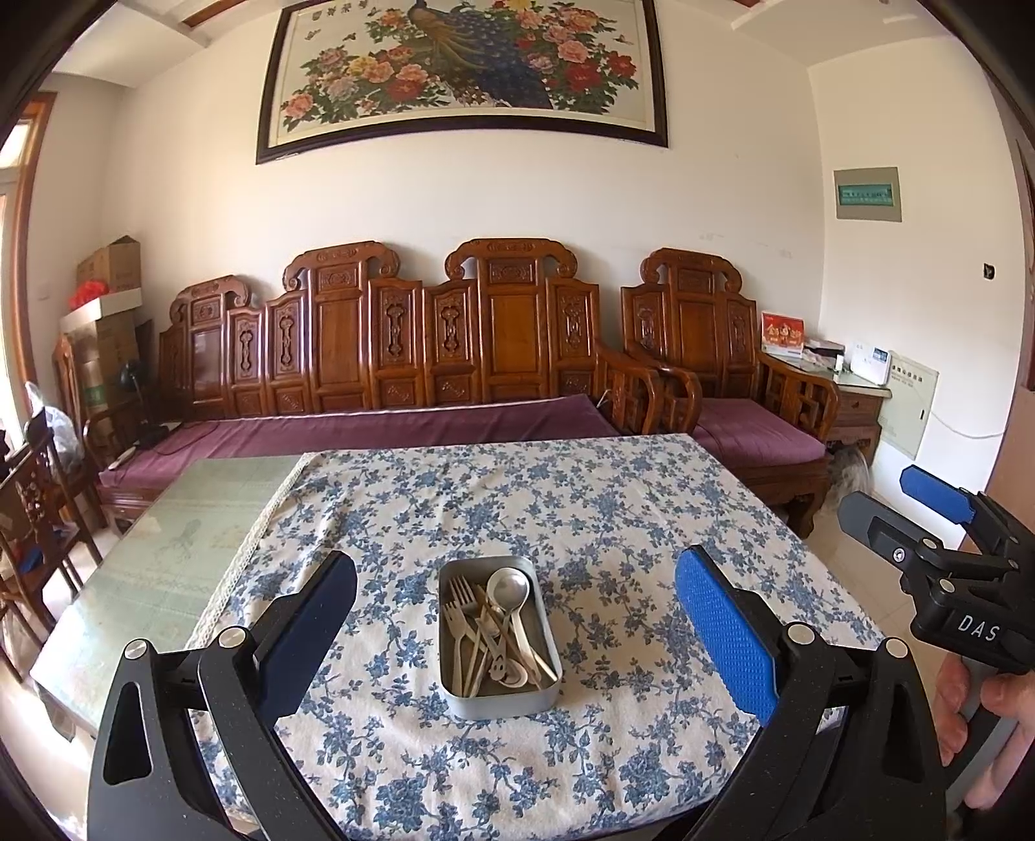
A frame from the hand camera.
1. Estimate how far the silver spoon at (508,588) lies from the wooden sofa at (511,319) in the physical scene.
1.211 meters.
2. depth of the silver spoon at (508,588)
0.498 meters.
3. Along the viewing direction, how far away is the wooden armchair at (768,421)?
1.340 meters.
